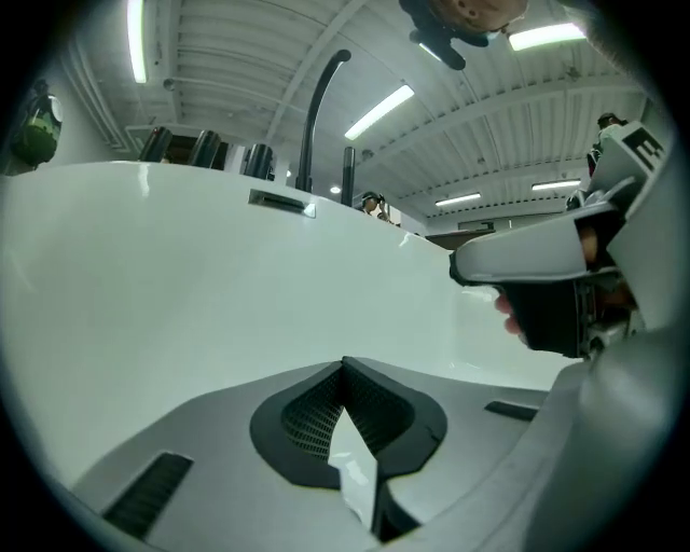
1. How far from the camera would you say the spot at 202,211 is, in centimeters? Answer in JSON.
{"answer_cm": 16.7}
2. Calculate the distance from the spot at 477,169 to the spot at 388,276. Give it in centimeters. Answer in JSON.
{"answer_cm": 401.1}
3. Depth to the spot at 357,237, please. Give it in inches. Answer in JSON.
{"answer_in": 12.7}
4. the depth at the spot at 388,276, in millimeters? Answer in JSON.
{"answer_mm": 373}
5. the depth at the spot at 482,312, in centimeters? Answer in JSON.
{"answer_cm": 47.8}
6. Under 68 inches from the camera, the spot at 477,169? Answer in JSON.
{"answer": false}
